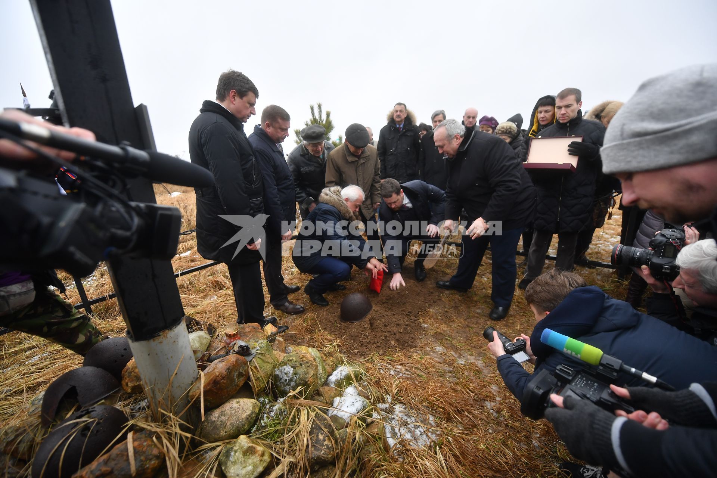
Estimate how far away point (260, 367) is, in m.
1.940
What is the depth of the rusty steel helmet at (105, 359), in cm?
183.6
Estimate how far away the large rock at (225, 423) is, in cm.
160.1
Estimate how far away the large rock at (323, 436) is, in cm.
161.9
